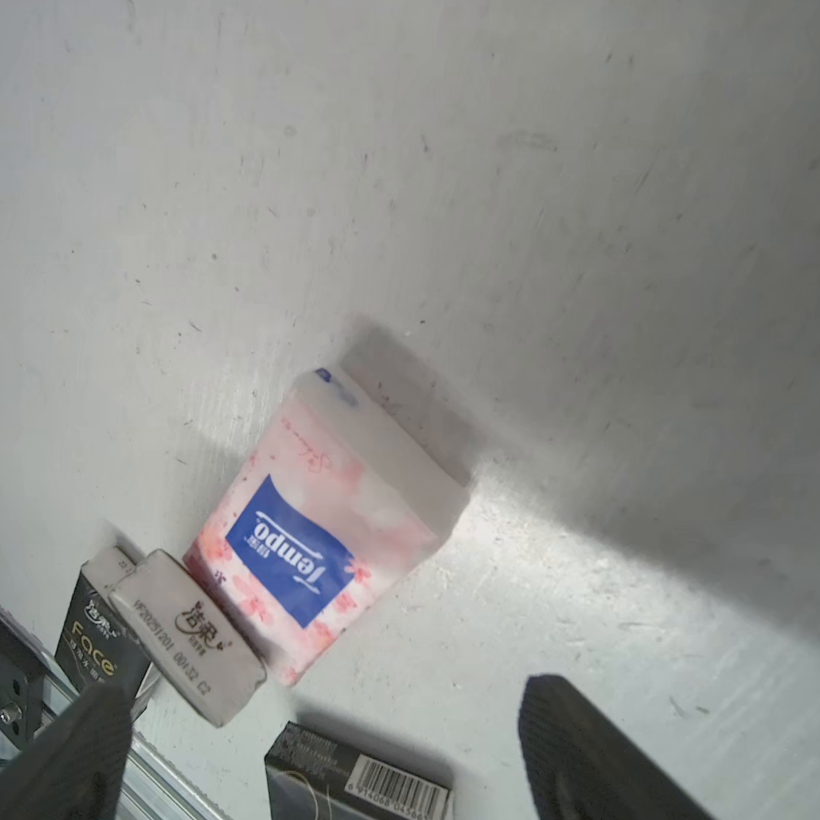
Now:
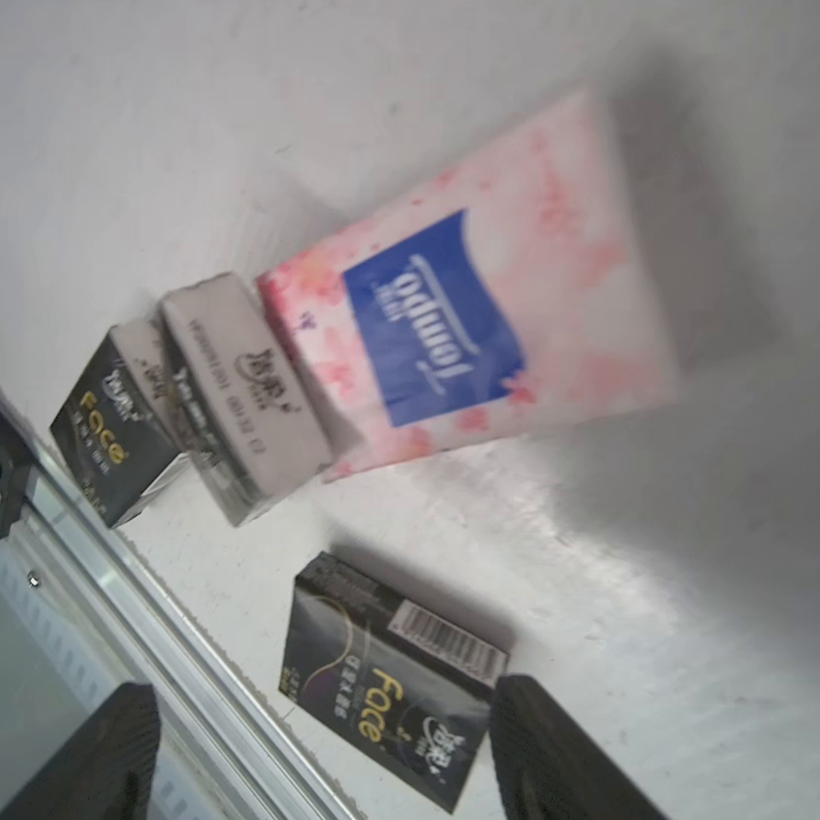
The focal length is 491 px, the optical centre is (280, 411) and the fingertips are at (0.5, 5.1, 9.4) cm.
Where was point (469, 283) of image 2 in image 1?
[294, 516]
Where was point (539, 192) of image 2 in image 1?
[301, 450]
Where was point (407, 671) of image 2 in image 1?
out of view
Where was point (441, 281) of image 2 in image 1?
[277, 522]
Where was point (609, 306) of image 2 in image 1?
[371, 500]
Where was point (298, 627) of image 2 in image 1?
[276, 801]
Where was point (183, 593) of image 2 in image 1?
[190, 773]
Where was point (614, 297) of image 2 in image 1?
[370, 493]
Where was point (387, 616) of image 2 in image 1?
[344, 777]
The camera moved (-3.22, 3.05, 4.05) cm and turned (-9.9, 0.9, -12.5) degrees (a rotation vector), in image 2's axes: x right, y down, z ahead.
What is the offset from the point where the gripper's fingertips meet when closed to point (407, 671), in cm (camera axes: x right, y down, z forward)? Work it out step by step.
Match in image 1: out of view, so can't triangulate
Estimated depth ≈ 12.9 cm
Right of the camera ≈ 3.3 cm
Down from the camera ≈ 6.4 cm
Offset = (right, down, depth) - fingertips = (3.3, 6.4, 12.9) - (0.5, 5.1, 9.4) = (2.8, 1.3, 3.5) cm
Between the fingers? no
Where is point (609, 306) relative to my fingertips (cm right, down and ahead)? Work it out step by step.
Match in image 1: (371, 500)
Lens distortion: small
Without the rotation = (371, 500) rotated by (9.9, -0.9, 12.5) degrees = (350, 431)
Disparity in x = 350 - 609 = -259 px
Pixels from centre = 350 - 280 = 70 px
Depth = (focal length * move right - pixels from centre * move ahead) / disparity = (491 * (-3.22) - 70 * 4.05) / (-259) = (-1581.02 - 283.5) / (-259) = -1864.52 / (-259) = 7.2 cm
Right of the camera = (x - centre x) * depth / focal length = (609 - 280) * 7.2 / 491 = 4.8 cm
Down from the camera = (y - centre y) * depth / focal length = (306 - 411) * 7.2 / 491 = -1.5 cm
Offset = (right, down, depth) - fingertips = (4.8, -1.5, 7.2) - (0.5, 5.1, 9.4) = (4.3, -6.6, -2.2) cm
Between the fingers? no
